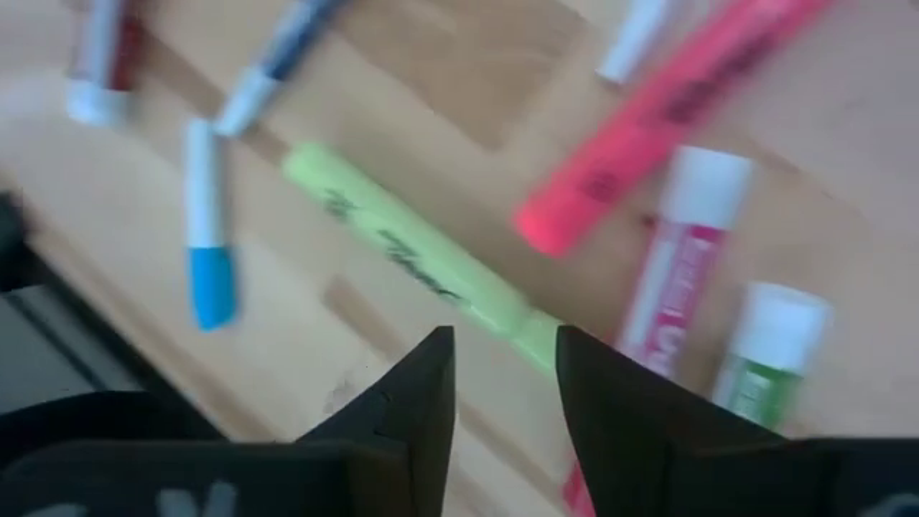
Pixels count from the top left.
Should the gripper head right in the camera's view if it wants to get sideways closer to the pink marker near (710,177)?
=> yes
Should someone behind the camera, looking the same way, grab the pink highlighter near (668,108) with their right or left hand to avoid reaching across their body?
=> right
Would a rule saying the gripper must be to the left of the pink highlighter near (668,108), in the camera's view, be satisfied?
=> yes
